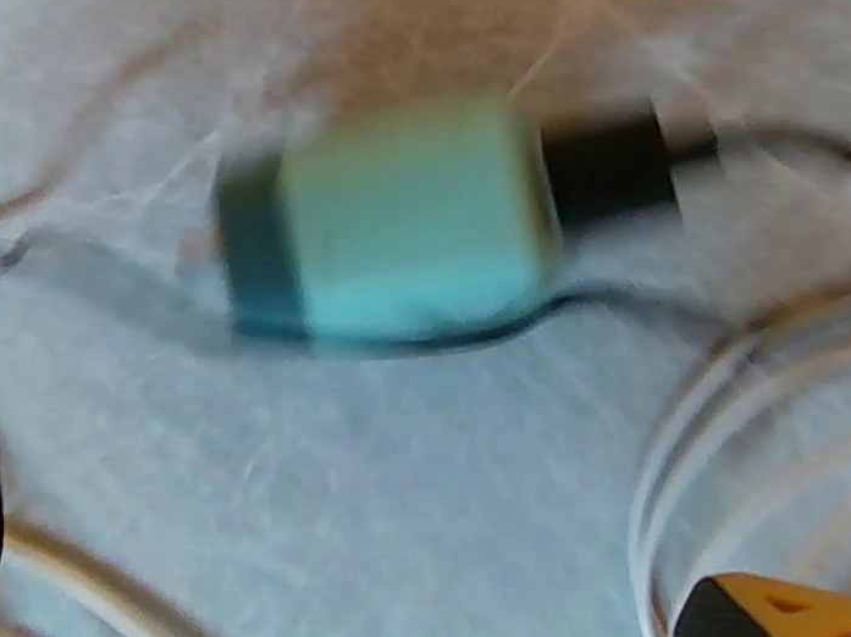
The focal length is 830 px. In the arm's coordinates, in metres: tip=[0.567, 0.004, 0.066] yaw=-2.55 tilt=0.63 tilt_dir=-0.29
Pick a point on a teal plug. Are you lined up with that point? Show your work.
Teal plug: at (405, 221)
Where the gripper would land if it went straight down: (457, 473)
Error right in the picture ≈ 0.004 m
Error up in the picture ≈ 0.047 m
Picture right, in the arm's axes = (cos(yaw), sin(yaw)) = (cos(-2.55), sin(-2.55)) = (-0.830, -0.558)
Picture up, in the arm's axes = (-sin(yaw), cos(yaw)) = (0.558, -0.830)
Move = error right × picture right + error up × picture up = 0.004 × (-0.830, -0.558) + 0.047 × (0.558, -0.830) = (0.023, -0.041) m
Target = tip + move = (0.567, 0.004) + (0.023, -0.041) = (0.590, -0.037) m
Length of the move = √(0.023² + (-0.041)²) = 0.047 m
Lined up (within 0.02 m)? 0.047 ≥ 0.02, so no
